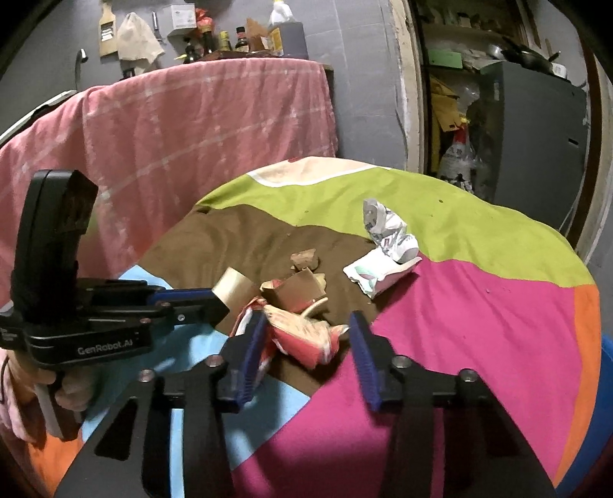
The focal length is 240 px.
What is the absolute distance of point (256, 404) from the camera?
105 millimetres

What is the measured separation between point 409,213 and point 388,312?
0.446 feet

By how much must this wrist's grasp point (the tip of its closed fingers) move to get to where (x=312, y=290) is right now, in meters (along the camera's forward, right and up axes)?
(0.017, 0.004, 0.015)

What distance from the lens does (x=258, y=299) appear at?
12.9 cm

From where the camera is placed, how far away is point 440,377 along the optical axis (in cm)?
6.7

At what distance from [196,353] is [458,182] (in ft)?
5.064

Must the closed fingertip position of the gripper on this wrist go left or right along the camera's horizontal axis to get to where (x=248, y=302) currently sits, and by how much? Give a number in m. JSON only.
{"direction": "left", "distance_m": 0.032}

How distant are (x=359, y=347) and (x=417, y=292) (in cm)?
8.0

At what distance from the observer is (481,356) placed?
3.95 inches

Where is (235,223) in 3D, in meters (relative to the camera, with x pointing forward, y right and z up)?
(0.264, -0.079, 0.038)

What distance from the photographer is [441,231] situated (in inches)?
7.90

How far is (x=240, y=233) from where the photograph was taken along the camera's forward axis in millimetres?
247

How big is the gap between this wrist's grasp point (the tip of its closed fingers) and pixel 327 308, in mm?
31

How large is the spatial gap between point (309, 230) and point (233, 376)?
0.606ft

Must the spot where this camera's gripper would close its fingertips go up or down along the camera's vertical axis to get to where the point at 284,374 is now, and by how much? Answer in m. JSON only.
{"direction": "down", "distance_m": 0.030}

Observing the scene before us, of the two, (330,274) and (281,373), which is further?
(330,274)

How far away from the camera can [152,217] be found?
0.907 feet

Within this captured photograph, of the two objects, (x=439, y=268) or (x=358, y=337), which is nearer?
(x=358, y=337)

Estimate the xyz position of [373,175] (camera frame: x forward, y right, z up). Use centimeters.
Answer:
(31.9, 10.1, 11.6)

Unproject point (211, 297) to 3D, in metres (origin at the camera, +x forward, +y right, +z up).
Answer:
(0.152, -0.064, -0.029)

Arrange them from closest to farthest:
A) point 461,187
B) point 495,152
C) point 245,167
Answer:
1. point 245,167
2. point 495,152
3. point 461,187

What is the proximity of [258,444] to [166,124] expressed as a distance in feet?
1.189

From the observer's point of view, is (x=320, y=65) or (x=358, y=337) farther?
(x=320, y=65)

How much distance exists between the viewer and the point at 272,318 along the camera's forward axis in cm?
11.2

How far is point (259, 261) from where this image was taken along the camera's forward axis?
0.206 metres

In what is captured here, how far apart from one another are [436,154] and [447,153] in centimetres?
8.2

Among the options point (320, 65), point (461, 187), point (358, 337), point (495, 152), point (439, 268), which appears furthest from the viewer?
point (461, 187)
